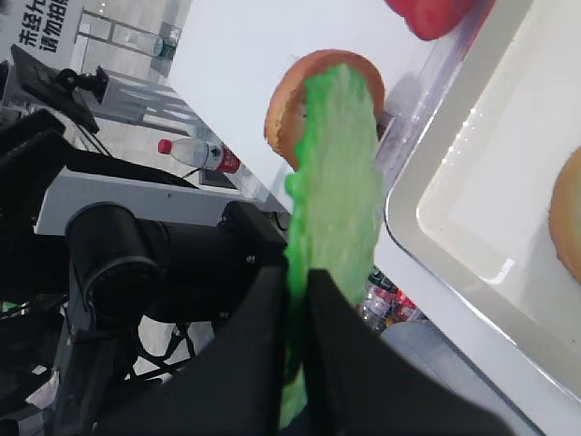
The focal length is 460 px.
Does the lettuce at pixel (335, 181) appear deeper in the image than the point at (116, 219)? no
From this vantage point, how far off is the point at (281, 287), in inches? ~4.2 in
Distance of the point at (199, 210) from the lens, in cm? ~105.0 cm
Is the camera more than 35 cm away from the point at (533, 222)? no
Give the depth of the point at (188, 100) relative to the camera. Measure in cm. ~62.8 cm
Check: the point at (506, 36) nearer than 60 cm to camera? yes
